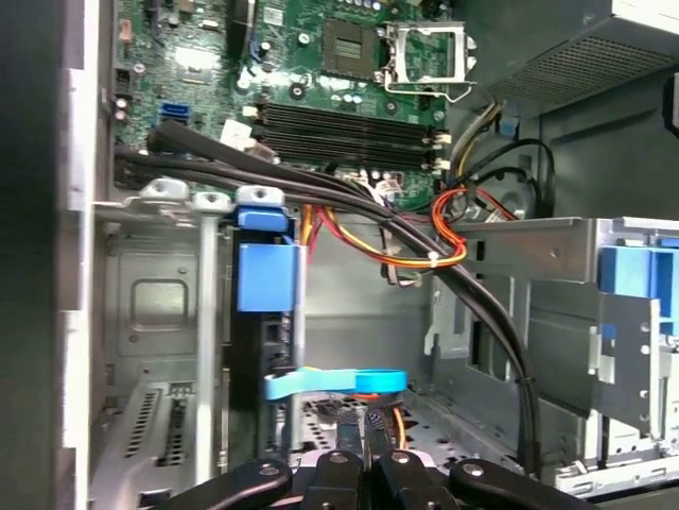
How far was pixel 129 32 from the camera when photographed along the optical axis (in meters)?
0.266

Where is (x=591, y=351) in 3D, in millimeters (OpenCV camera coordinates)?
(125, 45, 206)

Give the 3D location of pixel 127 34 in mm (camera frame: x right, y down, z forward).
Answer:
(-136, -144, 266)

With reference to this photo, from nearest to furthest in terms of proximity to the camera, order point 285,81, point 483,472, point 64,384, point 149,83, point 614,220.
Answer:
1. point 483,472
2. point 64,384
3. point 614,220
4. point 149,83
5. point 285,81

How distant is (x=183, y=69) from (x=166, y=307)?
0.162m

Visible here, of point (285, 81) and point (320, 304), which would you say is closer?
point (285, 81)

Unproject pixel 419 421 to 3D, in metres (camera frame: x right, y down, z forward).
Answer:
(0.056, 0.113, 0.292)

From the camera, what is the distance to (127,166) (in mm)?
255

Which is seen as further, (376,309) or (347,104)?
(376,309)

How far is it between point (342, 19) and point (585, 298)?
25.5 cm

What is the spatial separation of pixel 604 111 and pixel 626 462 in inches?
9.80

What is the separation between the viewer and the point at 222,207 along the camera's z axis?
155mm

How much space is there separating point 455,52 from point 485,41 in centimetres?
2.2

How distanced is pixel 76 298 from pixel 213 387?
5.8 cm

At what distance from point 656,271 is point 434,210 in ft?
0.456

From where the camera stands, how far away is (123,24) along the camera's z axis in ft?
0.870

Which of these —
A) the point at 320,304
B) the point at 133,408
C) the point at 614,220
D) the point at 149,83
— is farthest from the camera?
the point at 320,304

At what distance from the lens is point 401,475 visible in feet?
0.333

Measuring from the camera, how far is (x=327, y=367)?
33.7 centimetres

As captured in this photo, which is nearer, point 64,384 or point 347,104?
point 64,384

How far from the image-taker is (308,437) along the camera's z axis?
10.34 inches

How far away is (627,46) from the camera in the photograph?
245mm

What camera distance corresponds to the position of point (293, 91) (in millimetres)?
303
